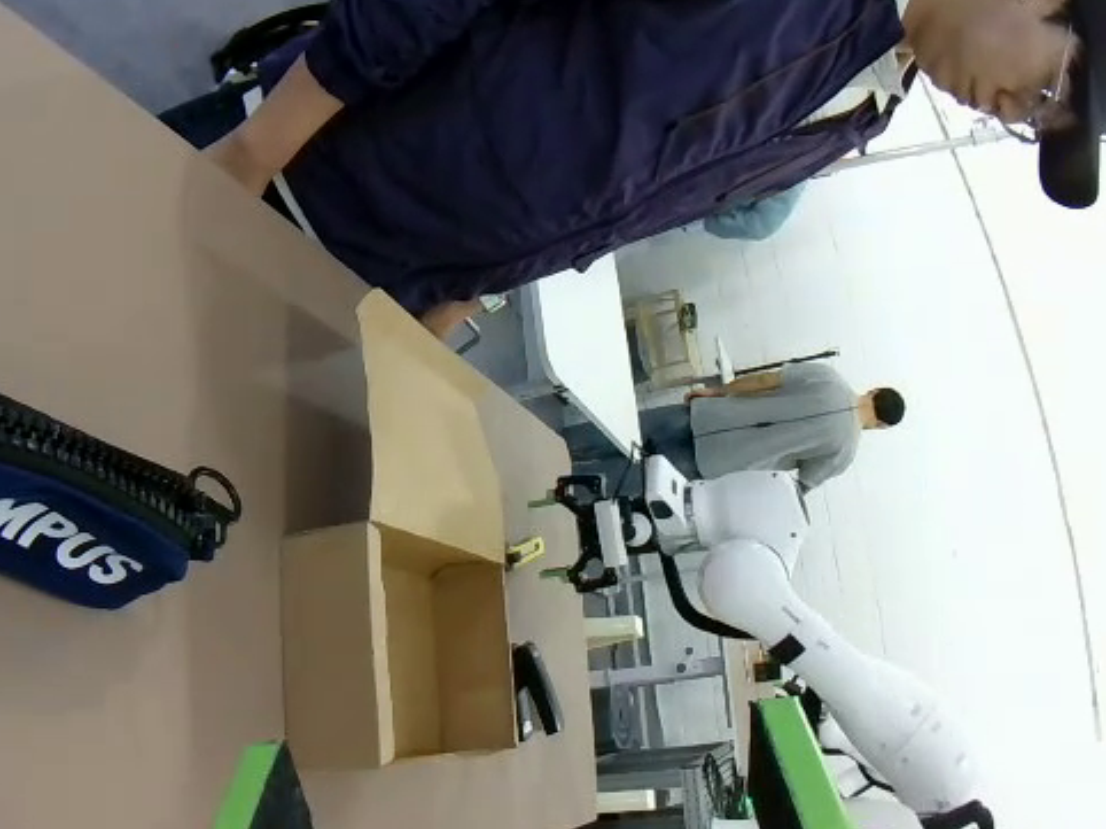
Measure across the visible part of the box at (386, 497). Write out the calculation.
Real span ~ 41.5 cm
Edges: (375, 294), (402, 755)
Span in the image = sqrt((402 - 375)**2 + (755 - 294)**2) = 462 px
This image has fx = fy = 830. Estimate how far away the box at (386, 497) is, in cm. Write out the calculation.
Distance from the camera = focal length * real span / span in the image = 830 * 41.5 / 462 = 74.6 cm
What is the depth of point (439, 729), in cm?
81.0
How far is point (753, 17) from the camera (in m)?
0.582
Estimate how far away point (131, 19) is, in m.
1.484
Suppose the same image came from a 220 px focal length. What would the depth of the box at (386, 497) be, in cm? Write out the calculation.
Distance from the camera = focal length * real span / span in the image = 220 * 41.5 / 462 = 19.8 cm
